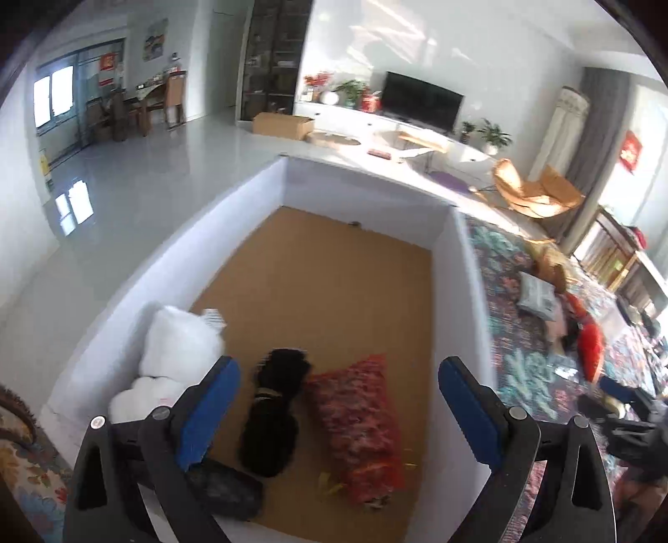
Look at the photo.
Which has the larger distance to the camera, the white plush located at <174, 355> or the orange lounge chair located at <530, 188>? Answer: the orange lounge chair
Which has the larger depth value, the black plush located at <272, 417> or the white box located at <367, 184>? Answer: the white box
Determine whether the TV stand located at <397, 122> or the surface at <153, 372> is closer to the camera. Answer: the surface at <153, 372>
Which of these two is further from the camera: the cardboard box located at <283, 124>, the surface at <246, 369>? Answer: the cardboard box located at <283, 124>
dist the white box located at <367, 184> to the orange lounge chair located at <530, 188>? Answer: about 2.307 meters
Camera-to-surface at <494, 271> range? Answer: about 0.436 meters
Does the surface at <287, 459> lie farther from the camera than the surface at <487, 115>? Yes or no? Answer: no
Guess how far the surface at <422, 154> is from the lens. Answer: about 2.434 meters
